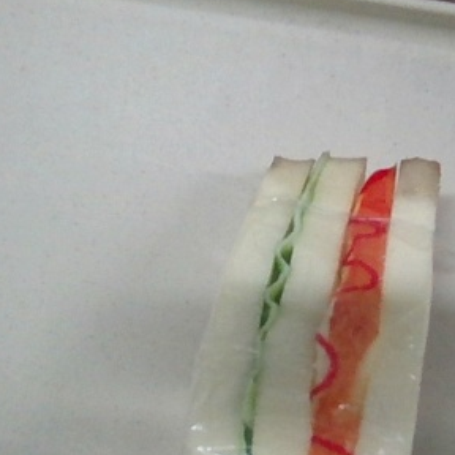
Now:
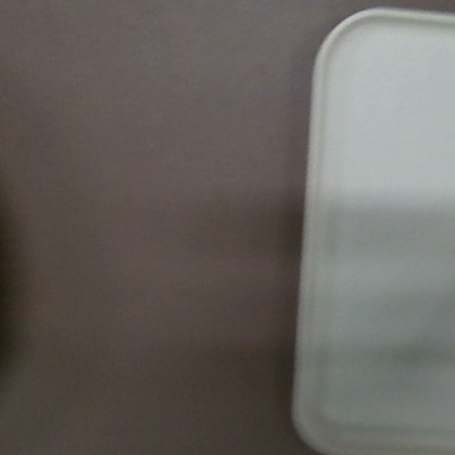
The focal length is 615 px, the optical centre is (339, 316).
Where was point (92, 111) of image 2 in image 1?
out of view
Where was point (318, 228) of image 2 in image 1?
out of view
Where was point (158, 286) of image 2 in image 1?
out of view
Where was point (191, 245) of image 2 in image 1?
out of view
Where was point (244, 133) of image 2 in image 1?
out of view
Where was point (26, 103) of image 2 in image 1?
out of view
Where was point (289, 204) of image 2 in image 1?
out of view
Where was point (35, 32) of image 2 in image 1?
out of view
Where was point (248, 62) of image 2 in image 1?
out of view
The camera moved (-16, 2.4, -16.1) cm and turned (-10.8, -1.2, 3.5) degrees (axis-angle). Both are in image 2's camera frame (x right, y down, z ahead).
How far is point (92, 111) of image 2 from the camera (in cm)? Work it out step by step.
In image 1: out of view, so can't triangulate
Depth: about 33.7 cm
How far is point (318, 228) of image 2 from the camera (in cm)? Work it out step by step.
In image 1: out of view, so can't triangulate
Depth: about 35.9 cm
